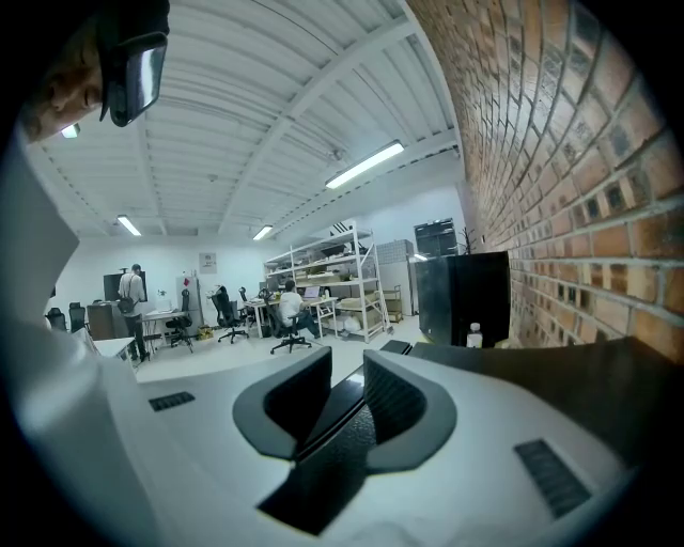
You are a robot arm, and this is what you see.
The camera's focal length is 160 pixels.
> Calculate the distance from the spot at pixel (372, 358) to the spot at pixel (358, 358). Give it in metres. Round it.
2.3m
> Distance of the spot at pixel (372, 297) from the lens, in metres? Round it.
2.8m
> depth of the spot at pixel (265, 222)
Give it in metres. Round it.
4.5m
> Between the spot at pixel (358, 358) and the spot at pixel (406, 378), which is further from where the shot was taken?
The spot at pixel (358, 358)
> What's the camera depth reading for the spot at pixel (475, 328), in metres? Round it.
0.6m
